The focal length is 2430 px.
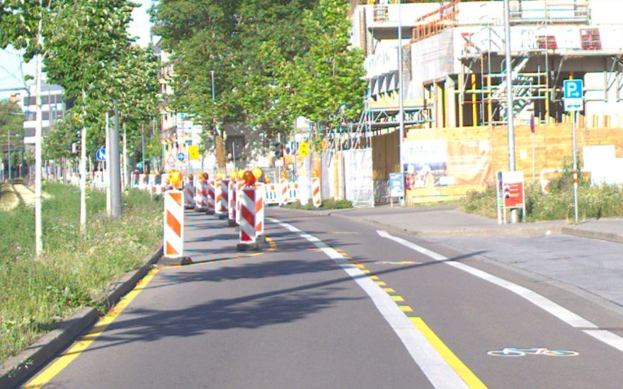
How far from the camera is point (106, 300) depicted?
25.4 metres

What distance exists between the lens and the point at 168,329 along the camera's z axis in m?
23.0

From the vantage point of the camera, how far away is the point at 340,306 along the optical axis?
26.5 meters

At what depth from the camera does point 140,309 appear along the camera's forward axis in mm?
26177

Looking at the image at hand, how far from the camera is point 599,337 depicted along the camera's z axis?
2216 centimetres

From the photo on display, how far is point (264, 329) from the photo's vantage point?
909 inches

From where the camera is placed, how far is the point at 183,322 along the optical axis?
24.0m

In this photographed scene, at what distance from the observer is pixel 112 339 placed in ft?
71.5
